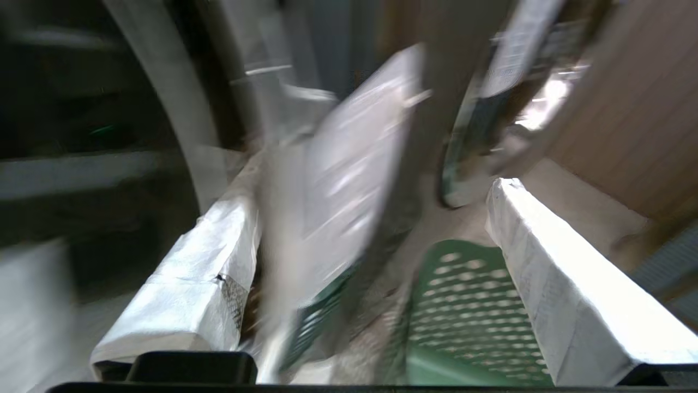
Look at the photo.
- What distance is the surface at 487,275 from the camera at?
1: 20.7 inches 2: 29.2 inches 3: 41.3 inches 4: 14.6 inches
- 1
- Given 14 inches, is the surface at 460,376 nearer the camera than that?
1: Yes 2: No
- 2
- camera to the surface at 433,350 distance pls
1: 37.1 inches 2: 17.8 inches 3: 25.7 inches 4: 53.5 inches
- 3
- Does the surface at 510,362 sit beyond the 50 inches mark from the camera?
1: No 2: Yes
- 1
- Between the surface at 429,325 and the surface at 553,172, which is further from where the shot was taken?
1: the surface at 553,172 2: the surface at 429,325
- 1
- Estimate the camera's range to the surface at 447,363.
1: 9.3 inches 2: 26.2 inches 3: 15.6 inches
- 2
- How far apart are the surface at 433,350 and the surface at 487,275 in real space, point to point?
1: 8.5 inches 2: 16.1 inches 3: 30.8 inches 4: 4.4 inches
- 1
